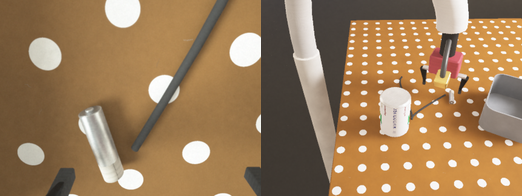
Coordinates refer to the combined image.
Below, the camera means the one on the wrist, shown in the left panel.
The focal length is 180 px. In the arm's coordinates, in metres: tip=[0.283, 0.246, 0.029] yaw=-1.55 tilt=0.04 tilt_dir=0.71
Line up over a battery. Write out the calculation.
Battery: at (102, 143)
Spot straight below the gripper: (157, 150)
Error right in the image ≈ -0.035 m
Error up in the image ≈ 0.016 m
Image right, in the arm's axes = (cos(yaw), sin(yaw)) = (cos(-1.55), sin(-1.55)) = (0.021, -1.000)
Image up, in the arm's axes = (-sin(yaw), cos(yaw)) = (1.000, 0.021)
Move = error right × image right + error up × image up = -0.035 × (0.021, -1.000) + 0.016 × (1.000, 0.021) = (0.015, 0.035) m
Goal = tip + move = (0.283, 0.246) + (0.015, 0.035) = (0.298, 0.281) m
Length of the move = √(0.015² + 0.035²) = 0.038 m
Lined up to begin with (within 0.02 m)? 0.038 ≥ 0.02, so no
